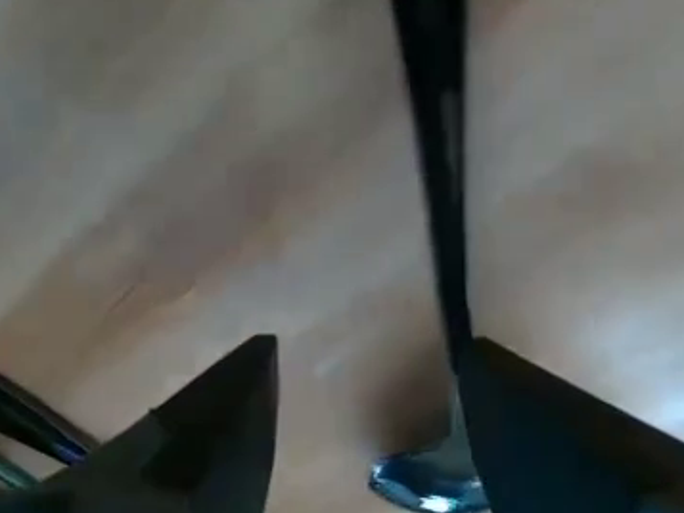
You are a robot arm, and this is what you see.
Camera distance of the slim dark utensil at x=432, y=167? (in millimeters) Roughly is fine.
=> approximately 100 millimetres
What distance is there between point x=568, y=337 and the slim dark utensil at x=432, y=167? (in millimeters) Roughly is fine.
=> approximately 53 millimetres
Which one is more distant from the lens: point x=568, y=337 or point x=334, y=475?
=> point x=334, y=475
